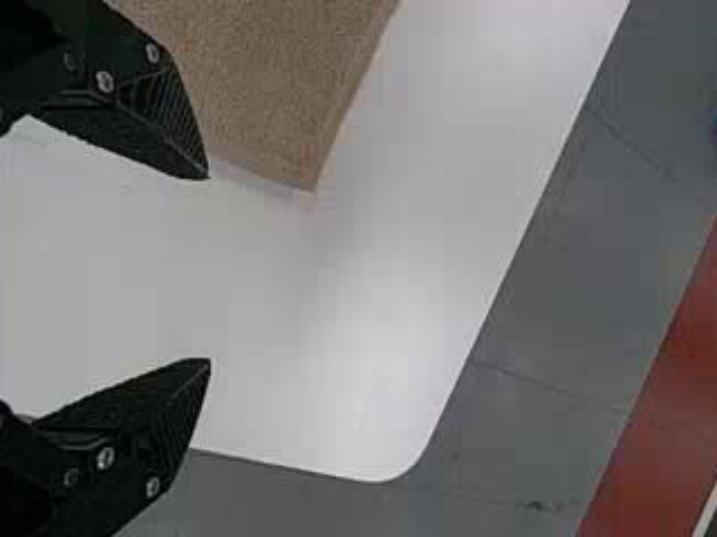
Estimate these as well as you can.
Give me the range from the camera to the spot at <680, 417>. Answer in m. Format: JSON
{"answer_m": 1.940}
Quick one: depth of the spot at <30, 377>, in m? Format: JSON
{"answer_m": 0.271}
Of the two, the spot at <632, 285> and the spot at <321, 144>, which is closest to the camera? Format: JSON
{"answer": "spot at <321, 144>"}
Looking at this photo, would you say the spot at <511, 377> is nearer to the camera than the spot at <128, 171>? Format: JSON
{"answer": false}
